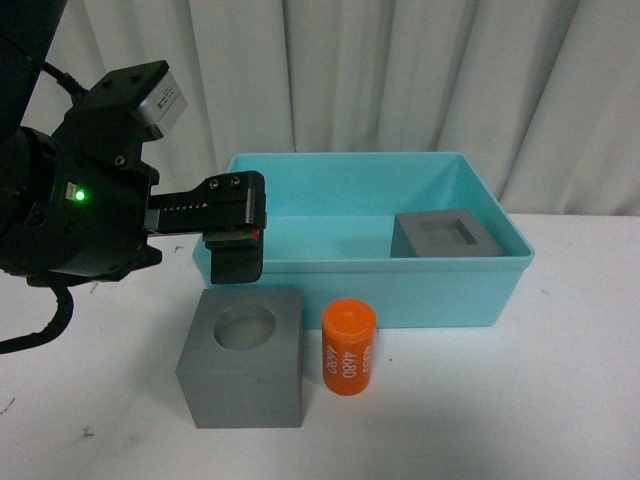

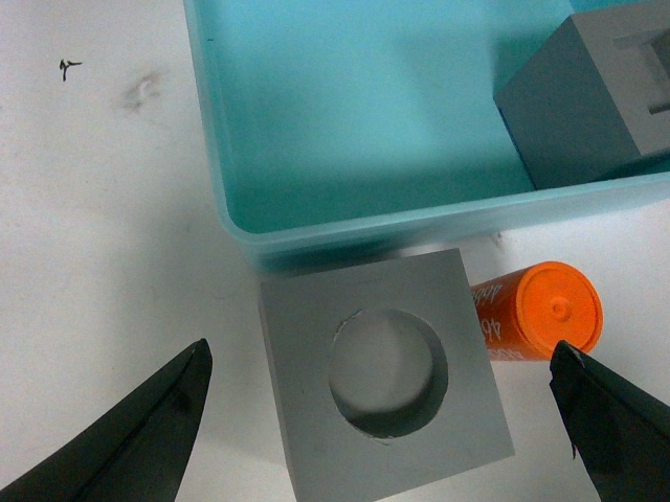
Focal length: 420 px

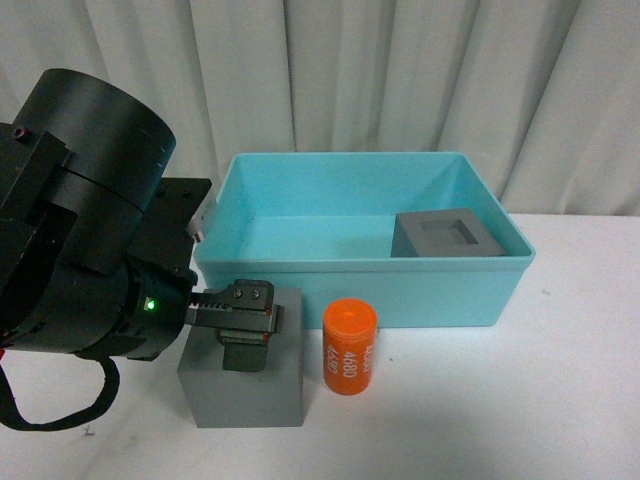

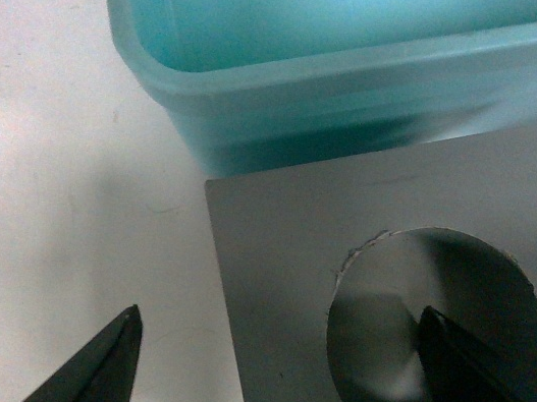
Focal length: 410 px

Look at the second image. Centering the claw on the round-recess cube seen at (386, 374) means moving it 1.2 cm right and 5.6 cm down.
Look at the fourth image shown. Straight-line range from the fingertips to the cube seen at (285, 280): 1.5 cm.
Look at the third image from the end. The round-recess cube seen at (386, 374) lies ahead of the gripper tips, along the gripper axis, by 4.5 cm.
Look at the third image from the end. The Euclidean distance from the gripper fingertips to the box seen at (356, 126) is 20.7 cm.
